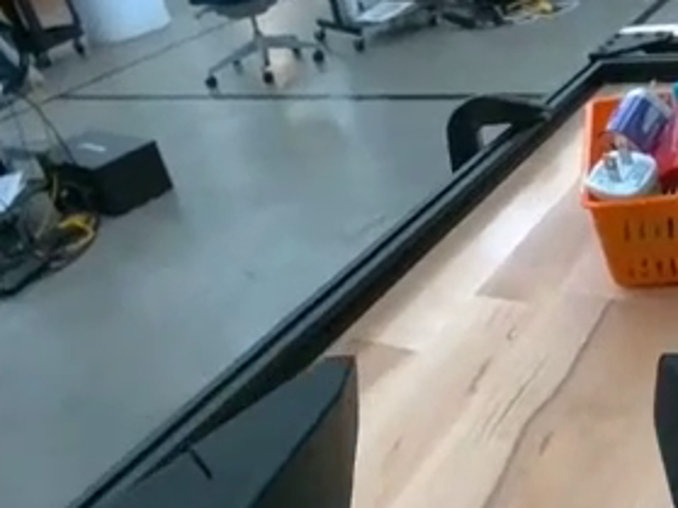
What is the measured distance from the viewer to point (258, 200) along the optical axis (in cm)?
290.6

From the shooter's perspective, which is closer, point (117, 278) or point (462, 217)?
point (462, 217)

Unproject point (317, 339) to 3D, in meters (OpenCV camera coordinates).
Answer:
(-0.010, 0.045, 0.424)

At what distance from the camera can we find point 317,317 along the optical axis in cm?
42.8

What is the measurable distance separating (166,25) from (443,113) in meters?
3.271

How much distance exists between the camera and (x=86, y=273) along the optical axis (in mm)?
2778

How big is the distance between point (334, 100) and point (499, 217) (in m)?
3.336

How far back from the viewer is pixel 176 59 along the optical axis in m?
5.196

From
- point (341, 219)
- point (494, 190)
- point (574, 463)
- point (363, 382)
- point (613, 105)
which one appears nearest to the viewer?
point (574, 463)

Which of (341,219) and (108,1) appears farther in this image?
(108,1)

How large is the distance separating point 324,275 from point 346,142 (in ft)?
3.549

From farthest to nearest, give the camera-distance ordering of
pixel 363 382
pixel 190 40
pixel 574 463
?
1. pixel 190 40
2. pixel 363 382
3. pixel 574 463

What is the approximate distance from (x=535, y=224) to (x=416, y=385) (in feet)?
0.526

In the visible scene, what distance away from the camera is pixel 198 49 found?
528.3cm

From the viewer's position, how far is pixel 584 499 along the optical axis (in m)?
0.288

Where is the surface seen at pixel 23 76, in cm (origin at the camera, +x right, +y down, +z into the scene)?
(-125.1, -71.4, 333.2)

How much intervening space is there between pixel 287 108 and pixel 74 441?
225.3 centimetres

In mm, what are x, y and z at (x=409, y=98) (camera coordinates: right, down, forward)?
(322, -687, 3472)

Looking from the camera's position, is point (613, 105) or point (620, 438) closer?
point (620, 438)

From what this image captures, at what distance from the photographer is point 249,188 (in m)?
3.061

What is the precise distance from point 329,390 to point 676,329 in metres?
0.314

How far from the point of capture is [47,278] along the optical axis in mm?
2824

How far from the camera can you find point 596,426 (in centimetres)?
31.9
